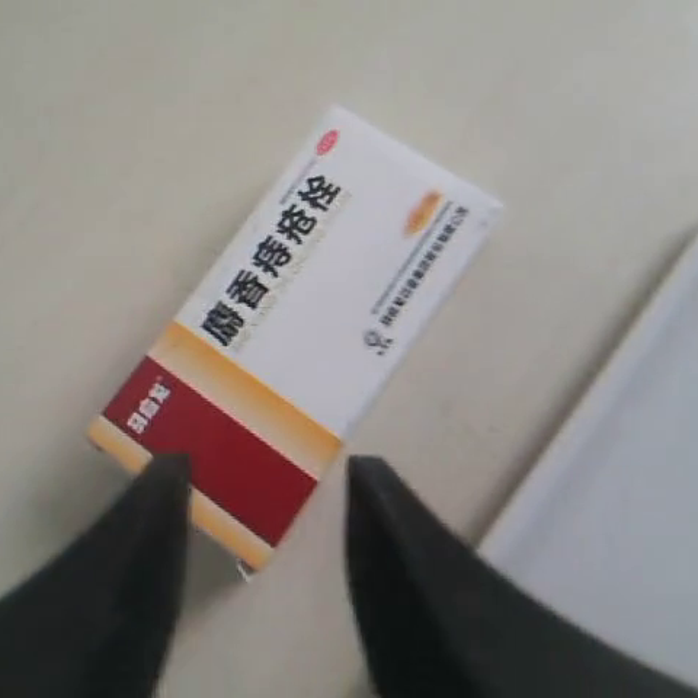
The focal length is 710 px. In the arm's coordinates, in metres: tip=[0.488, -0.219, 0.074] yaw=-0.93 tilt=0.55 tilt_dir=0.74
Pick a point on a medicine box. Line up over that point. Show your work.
Medicine box: at (293, 327)
Where the gripper would land: (289, 490)
Gap right in the picture ≈ 0.000 m
Gap up in the picture ≈ 0.041 m
Picture right, in the arm's axes = (cos(yaw), sin(yaw)) = (cos(-0.93), sin(-0.93)) = (0.598, -0.802)
Picture up, in the arm's axes = (-sin(yaw), cos(yaw)) = (0.802, 0.598)
Move = gap right × picture right + gap up × picture up = 0.000 × (0.598, -0.802) + 0.041 × (0.802, 0.598) = (0.033, 0.025) m
Target = tip + move = (0.488, -0.219) + (0.033, 0.025) = (0.521, -0.194) m
Distance to move = √(0.033² + 0.025²) = 0.041 m
Lined up before the move (within 0.02 m)? 0.041 ≥ 0.02, so no
